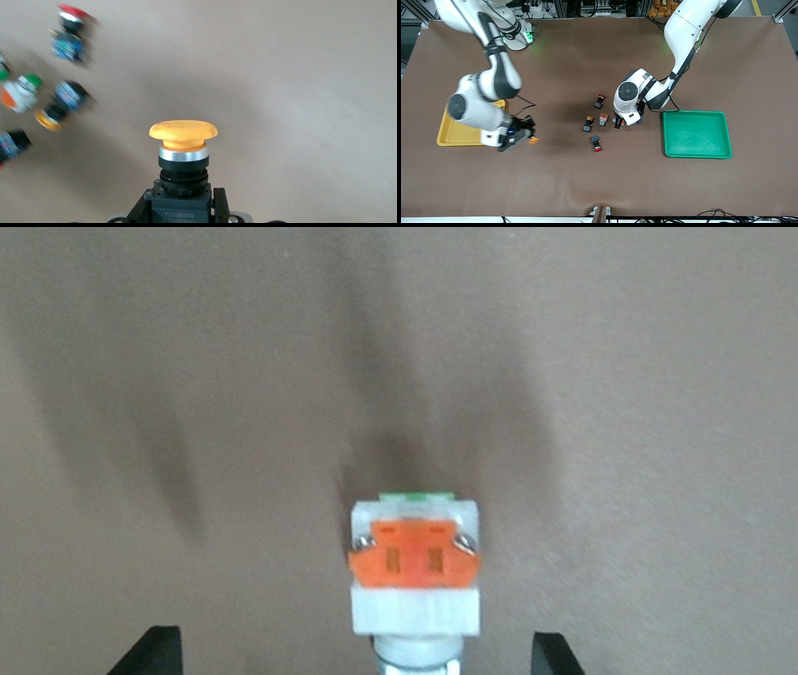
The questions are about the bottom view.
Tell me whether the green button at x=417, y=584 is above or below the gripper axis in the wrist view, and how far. 2.3cm up relative to the gripper axis.
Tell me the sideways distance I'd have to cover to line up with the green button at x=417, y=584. About 1.6cm right, I think.
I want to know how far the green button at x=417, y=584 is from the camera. The camera is 16.5cm from the green button at x=417, y=584.
